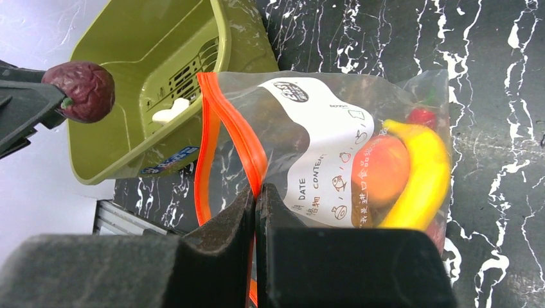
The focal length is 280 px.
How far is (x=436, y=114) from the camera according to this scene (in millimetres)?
319

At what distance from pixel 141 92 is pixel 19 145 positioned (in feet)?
1.332

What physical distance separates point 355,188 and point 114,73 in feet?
1.866

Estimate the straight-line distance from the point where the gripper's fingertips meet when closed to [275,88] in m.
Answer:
0.069

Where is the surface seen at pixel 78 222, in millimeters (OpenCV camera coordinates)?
(-493, 168, 701)

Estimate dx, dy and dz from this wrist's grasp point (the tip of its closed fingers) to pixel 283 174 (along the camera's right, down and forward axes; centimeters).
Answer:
(1.4, -0.8, 0.4)

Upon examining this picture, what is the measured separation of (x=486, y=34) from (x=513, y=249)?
0.760 ft

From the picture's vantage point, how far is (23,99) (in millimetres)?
214

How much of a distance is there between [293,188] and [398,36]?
1.000 feet

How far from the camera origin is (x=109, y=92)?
0.803 feet

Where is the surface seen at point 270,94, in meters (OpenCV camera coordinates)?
(-0.002, -0.039, 0.175)

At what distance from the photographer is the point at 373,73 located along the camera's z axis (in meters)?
0.370

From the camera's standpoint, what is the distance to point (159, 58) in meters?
0.579

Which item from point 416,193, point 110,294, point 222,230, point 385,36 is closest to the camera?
point 110,294

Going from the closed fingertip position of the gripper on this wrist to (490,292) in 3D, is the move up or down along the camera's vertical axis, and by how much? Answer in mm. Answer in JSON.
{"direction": "down", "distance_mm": 124}

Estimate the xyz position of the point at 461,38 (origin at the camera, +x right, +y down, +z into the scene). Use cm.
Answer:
(21.9, -13.7, 31.9)

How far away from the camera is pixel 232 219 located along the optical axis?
0.096 meters

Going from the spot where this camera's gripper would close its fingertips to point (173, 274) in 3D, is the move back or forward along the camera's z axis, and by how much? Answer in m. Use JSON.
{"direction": "back", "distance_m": 0.112}

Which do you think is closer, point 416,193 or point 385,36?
point 416,193

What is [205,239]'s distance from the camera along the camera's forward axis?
0.257ft

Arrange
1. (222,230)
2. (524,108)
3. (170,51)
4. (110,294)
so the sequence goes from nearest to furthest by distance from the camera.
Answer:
(110,294) → (222,230) → (524,108) → (170,51)

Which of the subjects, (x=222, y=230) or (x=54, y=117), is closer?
(x=222, y=230)

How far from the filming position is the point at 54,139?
0.629 metres

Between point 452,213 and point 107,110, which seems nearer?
point 107,110

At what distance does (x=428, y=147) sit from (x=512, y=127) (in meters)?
0.104

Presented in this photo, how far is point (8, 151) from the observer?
0.237 m

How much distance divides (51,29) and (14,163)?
0.297m
